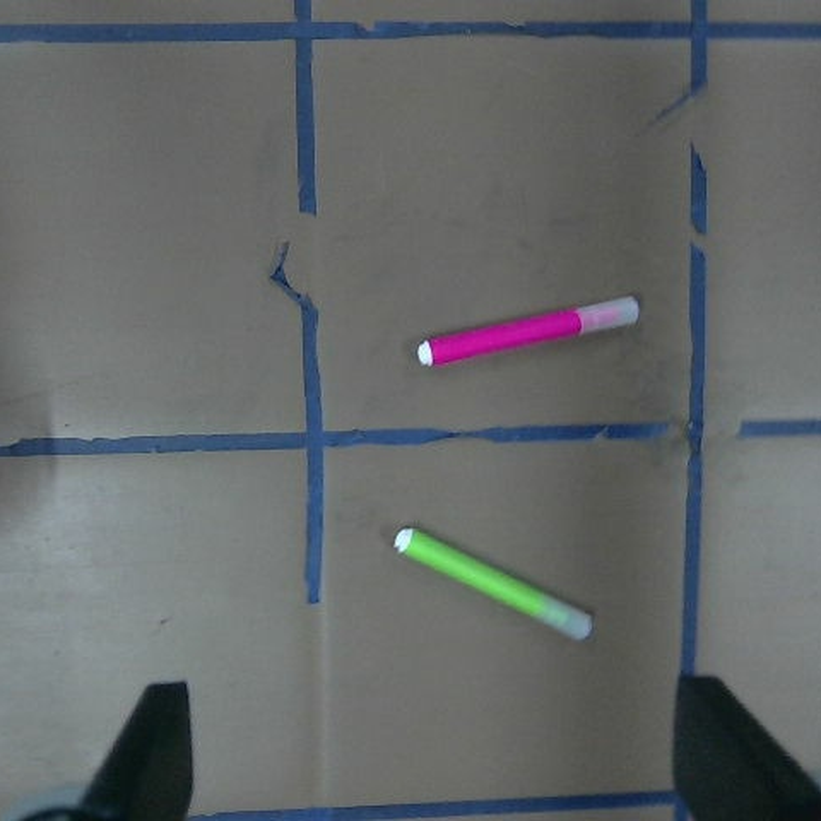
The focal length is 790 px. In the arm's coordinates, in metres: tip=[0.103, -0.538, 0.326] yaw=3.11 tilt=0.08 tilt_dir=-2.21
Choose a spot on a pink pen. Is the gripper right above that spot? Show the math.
Pink pen: pixel (447, 349)
Where the gripper would land: (365, 493)
Gap right in the image ~ 0.049 m
Gap up in the image ~ 0.087 m
Image right, in the arm's axes = (cos(yaw), sin(yaw)) = (cos(3.11), sin(3.11)) = (-1.000, 0.032)
Image up, in the arm's axes = (-sin(yaw), cos(yaw)) = (-0.032, -1.000)
Move = gap right * image right + gap up * image up = 0.049 * (-1.000, 0.032) + 0.087 * (-0.032, -1.000) = (-0.052, -0.085) m
Goal = tip + move = (0.103, -0.538) + (-0.052, -0.085) = (0.051, -0.623) m
Distance to move = sqrt((-0.052)**2 + (-0.085)**2) = 0.100 m
Lined up (within 0.02 m)? 0.100 >= 0.02, so no
